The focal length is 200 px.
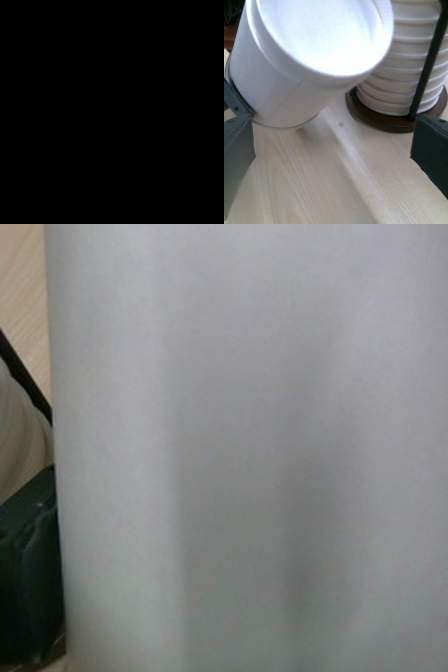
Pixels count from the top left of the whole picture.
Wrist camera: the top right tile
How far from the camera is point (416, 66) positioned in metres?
0.164

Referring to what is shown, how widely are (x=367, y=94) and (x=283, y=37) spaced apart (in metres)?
0.137

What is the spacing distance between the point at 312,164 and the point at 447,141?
13.3cm

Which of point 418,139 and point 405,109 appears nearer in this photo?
point 418,139

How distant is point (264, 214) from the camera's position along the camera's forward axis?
0.164 meters

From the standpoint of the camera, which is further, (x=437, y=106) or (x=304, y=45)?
(x=437, y=106)

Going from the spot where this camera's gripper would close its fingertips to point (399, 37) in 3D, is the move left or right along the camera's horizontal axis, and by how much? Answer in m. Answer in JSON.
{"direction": "right", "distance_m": 0.047}

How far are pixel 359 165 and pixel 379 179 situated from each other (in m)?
0.021

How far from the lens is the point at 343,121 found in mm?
221

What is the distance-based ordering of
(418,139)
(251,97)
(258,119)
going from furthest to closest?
(258,119)
(251,97)
(418,139)

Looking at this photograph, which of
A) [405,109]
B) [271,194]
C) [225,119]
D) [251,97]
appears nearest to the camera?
[251,97]

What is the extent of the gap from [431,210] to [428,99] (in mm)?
95

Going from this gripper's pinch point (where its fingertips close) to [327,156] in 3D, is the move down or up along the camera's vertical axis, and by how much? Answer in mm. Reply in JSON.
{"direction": "down", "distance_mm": 36}

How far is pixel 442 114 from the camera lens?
215 mm

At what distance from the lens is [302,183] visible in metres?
0.179

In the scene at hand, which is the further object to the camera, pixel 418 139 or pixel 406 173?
pixel 406 173

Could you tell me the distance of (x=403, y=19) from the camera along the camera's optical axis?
0.447 feet

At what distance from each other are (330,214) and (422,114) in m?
0.128

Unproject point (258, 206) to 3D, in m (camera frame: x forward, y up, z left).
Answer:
(0.168, -0.082, 0.067)

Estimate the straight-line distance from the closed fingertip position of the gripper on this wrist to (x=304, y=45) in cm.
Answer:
4.7

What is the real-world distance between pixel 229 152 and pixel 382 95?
15.0 cm

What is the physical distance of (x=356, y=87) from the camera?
0.225m

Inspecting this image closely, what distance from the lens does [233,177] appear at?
0.070 metres

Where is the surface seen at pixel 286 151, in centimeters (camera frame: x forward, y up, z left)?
(20.1, -4.0, 5.1)

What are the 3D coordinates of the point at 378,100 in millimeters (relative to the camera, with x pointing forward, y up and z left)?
(199, 11, -40)

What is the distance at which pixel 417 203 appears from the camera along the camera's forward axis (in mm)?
164

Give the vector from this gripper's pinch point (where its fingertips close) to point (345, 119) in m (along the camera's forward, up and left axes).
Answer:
(0.111, -0.001, -0.013)
